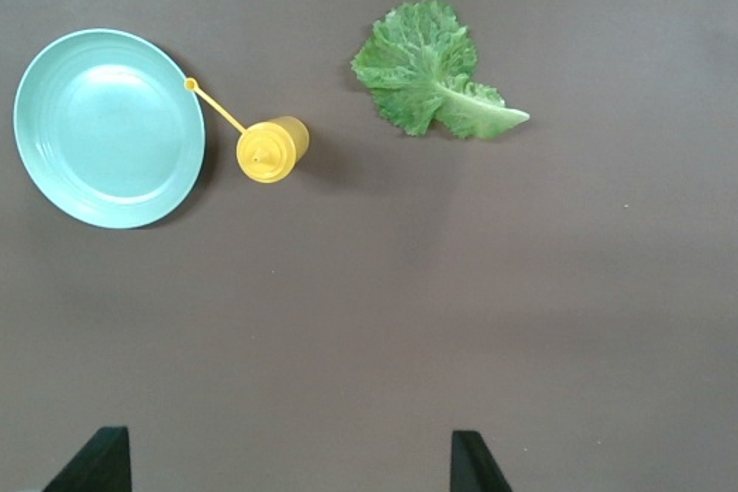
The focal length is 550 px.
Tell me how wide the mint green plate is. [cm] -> 19.4 cm, roughly.
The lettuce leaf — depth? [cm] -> Depth: 52.8 cm.
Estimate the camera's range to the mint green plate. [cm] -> About 57.4 cm.
